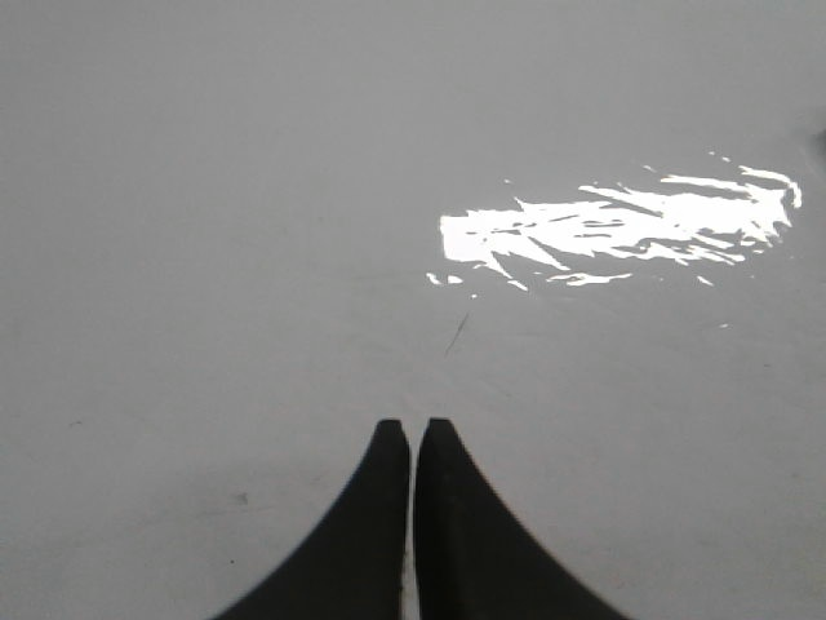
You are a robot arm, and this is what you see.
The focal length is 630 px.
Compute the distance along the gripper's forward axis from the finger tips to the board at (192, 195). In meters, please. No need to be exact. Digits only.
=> 0.13
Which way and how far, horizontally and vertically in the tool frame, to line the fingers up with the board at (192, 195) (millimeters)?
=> 77 to the left, 21 up
